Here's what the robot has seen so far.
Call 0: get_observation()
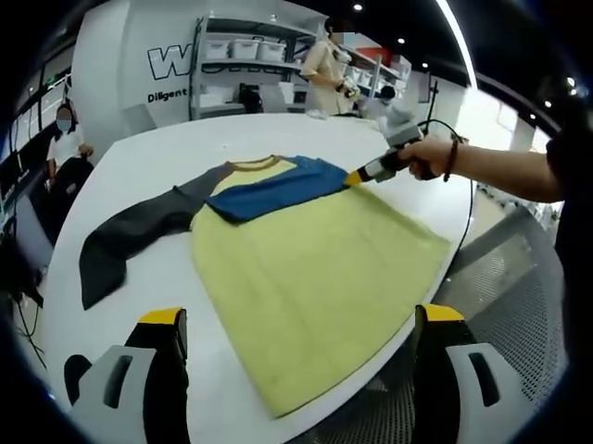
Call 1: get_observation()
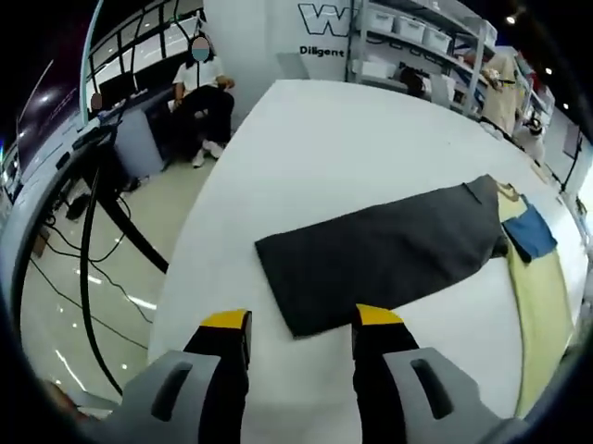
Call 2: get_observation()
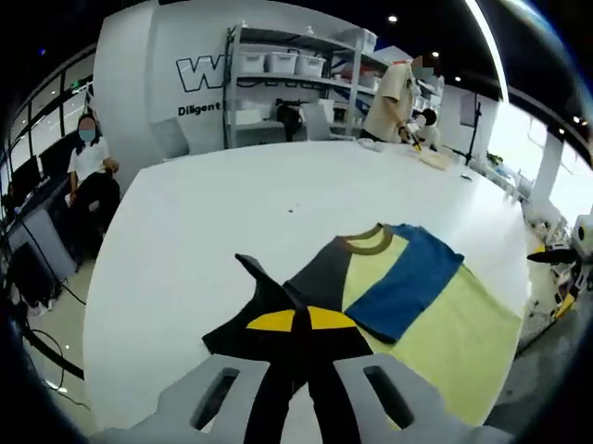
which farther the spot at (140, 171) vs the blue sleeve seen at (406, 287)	The spot at (140, 171).
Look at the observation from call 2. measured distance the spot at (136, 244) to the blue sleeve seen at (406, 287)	0.525 m.
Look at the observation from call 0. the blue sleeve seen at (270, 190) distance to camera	0.338 m.
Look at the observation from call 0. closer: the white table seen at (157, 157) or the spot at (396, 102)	The spot at (396, 102).
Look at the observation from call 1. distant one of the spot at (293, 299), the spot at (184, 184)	The spot at (184, 184).
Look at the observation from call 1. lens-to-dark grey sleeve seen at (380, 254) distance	0.159 m.
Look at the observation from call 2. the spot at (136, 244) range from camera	0.307 m.
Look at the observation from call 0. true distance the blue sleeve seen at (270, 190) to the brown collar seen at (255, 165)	0.125 m.
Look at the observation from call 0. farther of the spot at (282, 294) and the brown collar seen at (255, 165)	The brown collar seen at (255, 165).
